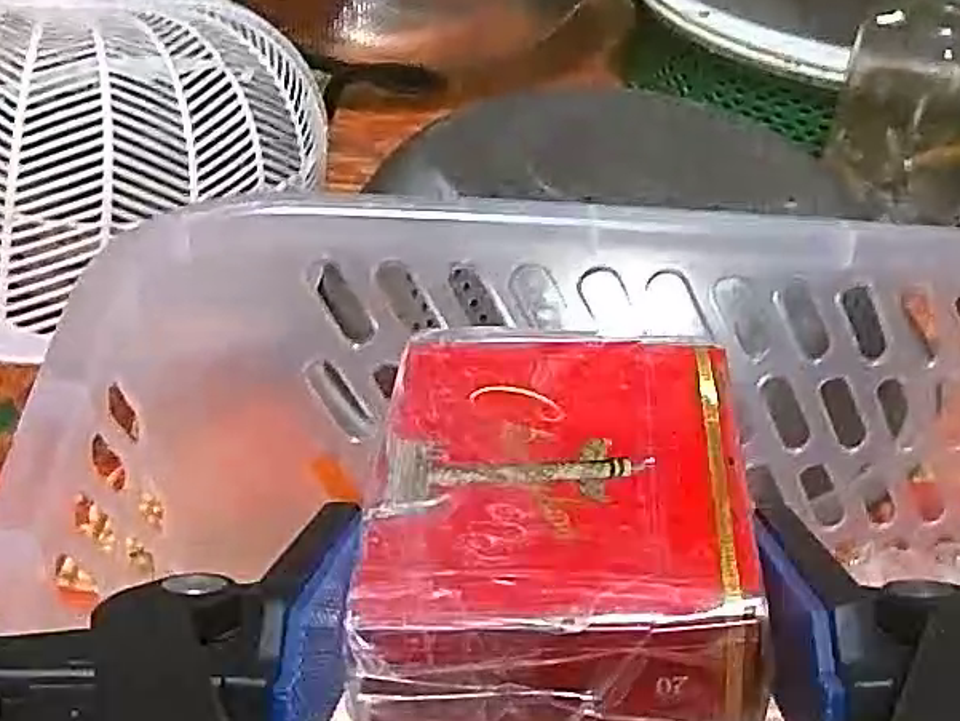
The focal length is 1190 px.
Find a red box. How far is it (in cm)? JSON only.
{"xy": [563, 536], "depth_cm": 13.9}
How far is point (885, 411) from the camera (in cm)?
30.9
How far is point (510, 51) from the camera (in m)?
0.662
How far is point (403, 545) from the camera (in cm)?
13.7
